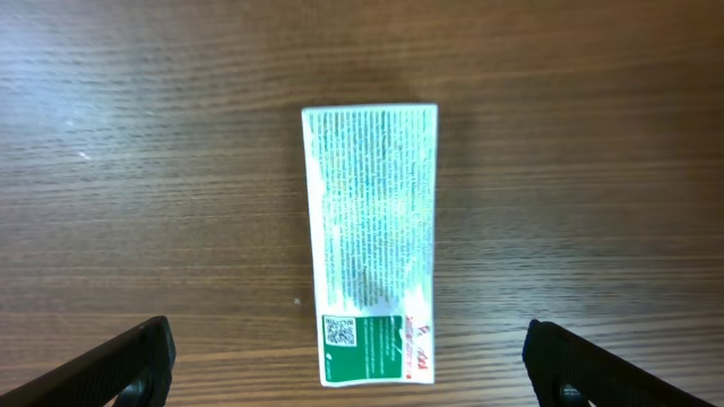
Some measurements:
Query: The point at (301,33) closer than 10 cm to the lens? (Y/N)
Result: N
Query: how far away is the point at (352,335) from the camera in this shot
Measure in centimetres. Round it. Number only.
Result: 15
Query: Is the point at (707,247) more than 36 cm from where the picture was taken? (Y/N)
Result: N
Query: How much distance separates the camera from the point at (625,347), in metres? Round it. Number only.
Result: 0.19
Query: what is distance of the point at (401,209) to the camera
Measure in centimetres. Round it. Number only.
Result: 14
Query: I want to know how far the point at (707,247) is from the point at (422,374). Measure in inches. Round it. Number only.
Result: 6
